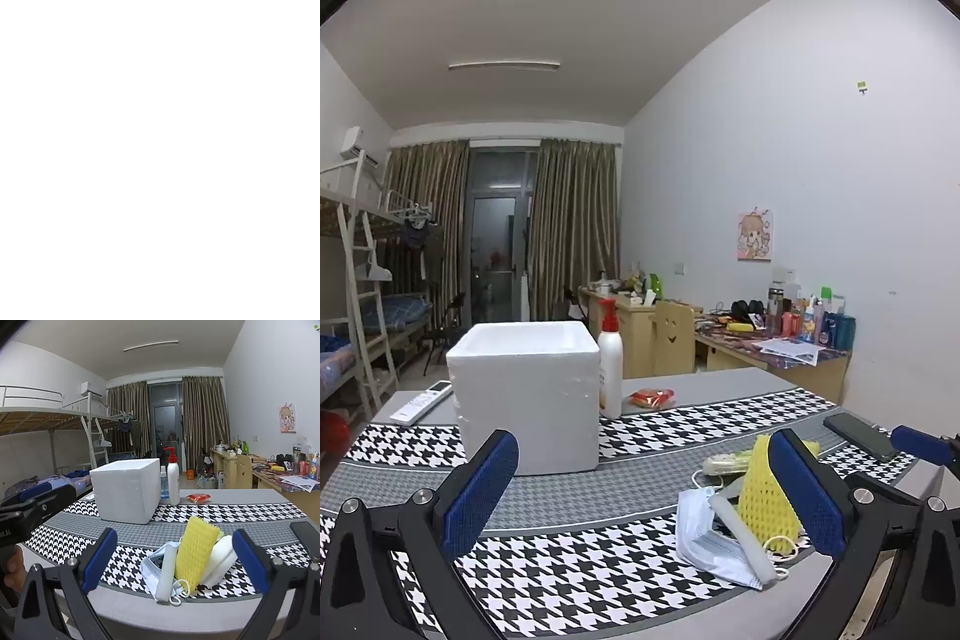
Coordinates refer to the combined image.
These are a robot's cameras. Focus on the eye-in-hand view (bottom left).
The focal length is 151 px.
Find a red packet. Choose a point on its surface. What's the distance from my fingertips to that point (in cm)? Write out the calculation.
Where the fingertips would meet: at (175, 529), depth ≈ 12.9 cm
Red packet: at (198, 497), depth ≈ 51.7 cm
Ahead = object depth - fingertip depth = 51.7 - 12.9 = 38.8 cm
Right of the fingertips ≈ 8.3 cm
Down from the fingertips ≈ -0.2 cm
Straight-line distance = √(ahead² + right² + down²) = √(38.8² + 8.3² + (-0.2)²) = 39.7 cm
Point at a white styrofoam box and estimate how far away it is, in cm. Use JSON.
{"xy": [127, 489], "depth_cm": 37.5}
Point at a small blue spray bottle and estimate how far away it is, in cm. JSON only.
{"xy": [164, 482], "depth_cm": 57.0}
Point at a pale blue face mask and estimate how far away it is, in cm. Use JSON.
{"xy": [153, 569], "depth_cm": 22.1}
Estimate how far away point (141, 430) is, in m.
3.729
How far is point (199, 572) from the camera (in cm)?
18.5
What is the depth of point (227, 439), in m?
3.567
